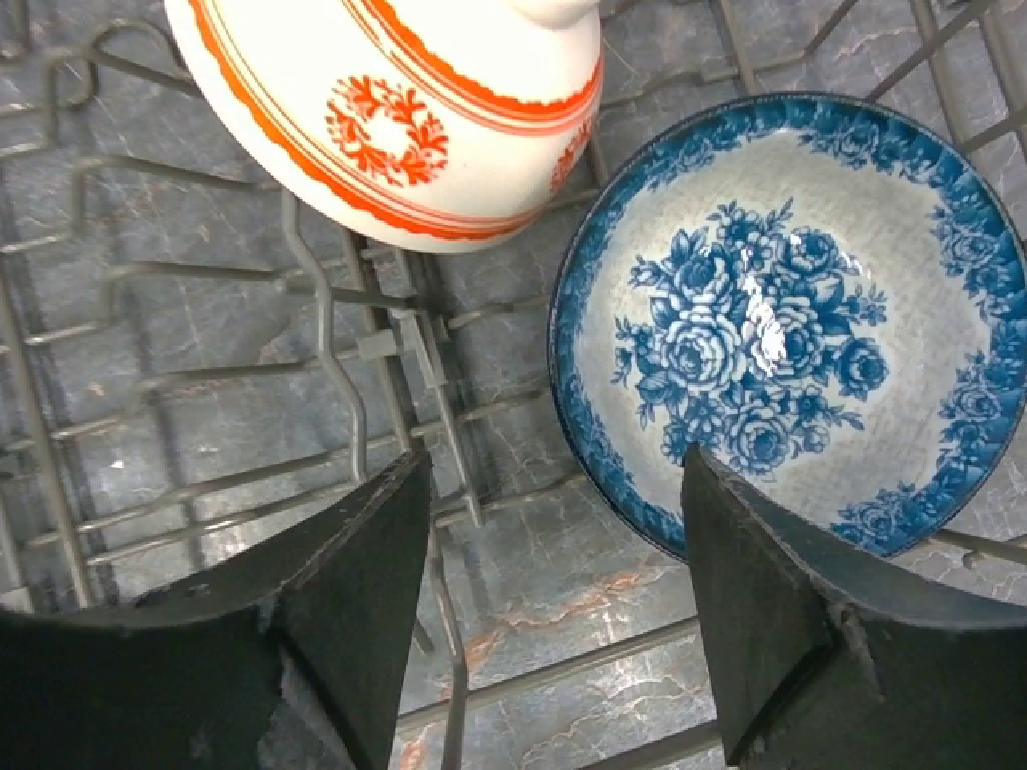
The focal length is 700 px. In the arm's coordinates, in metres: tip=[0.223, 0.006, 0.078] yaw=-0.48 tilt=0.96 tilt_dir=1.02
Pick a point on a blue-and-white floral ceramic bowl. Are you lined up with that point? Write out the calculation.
Blue-and-white floral ceramic bowl: at (795, 300)
Spot straight below the gripper: (537, 456)
Error right in the picture ≈ 0.076 m
Error up in the picture ≈ 0.046 m
Picture right, in the arm's axes = (cos(yaw), sin(yaw)) = (cos(-0.48), sin(-0.48)) = (0.887, -0.462)
Picture up, in the arm's axes = (-sin(yaw), cos(yaw)) = (0.462, 0.887)
Move = error right × picture right + error up × picture up = 0.076 × (0.887, -0.462) + 0.046 × (0.462, 0.887) = (0.089, 0.006) m
Goal = tip + move = (0.223, 0.006) + (0.089, 0.006) = (0.312, 0.012) m
Distance to move = √(0.089² + 0.006²) = 0.089 m
Lined up (within 0.02 m)? 0.089 ≥ 0.02, so no
